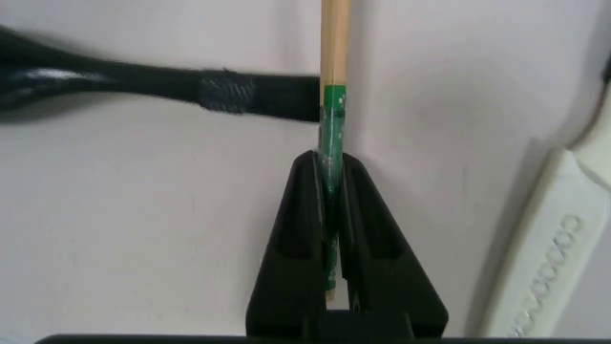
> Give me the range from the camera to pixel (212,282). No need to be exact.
15 cm
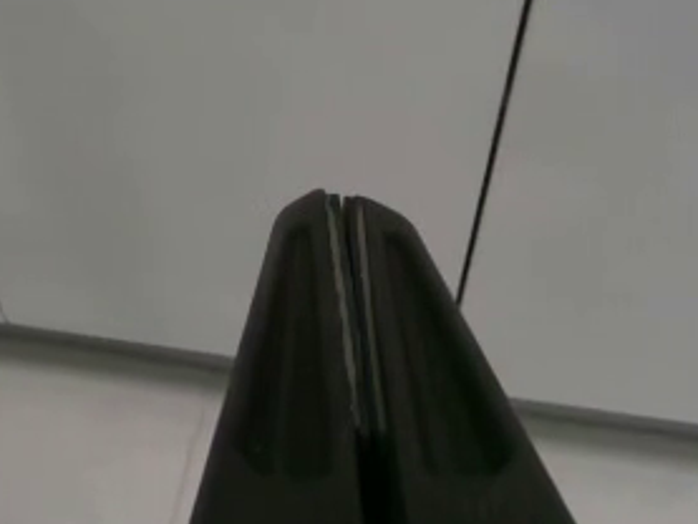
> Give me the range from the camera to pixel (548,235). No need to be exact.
55 cm
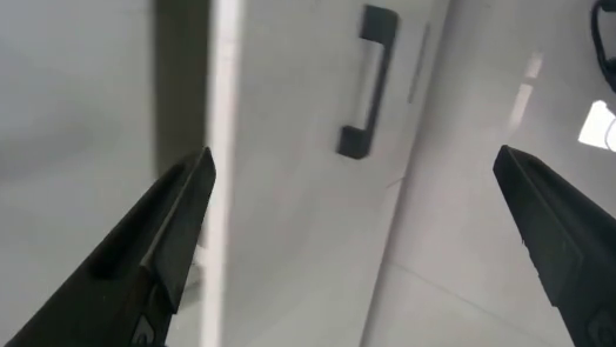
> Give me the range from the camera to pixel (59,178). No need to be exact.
20 cm
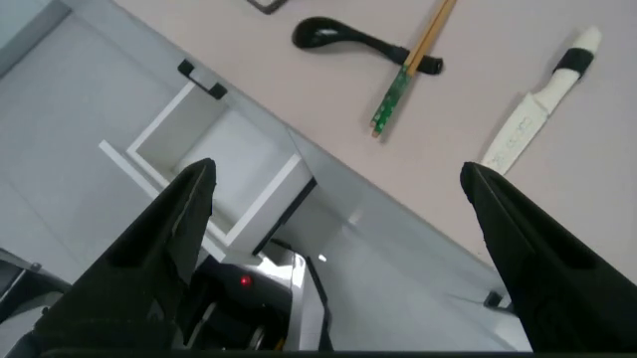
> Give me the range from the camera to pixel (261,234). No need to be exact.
70 cm
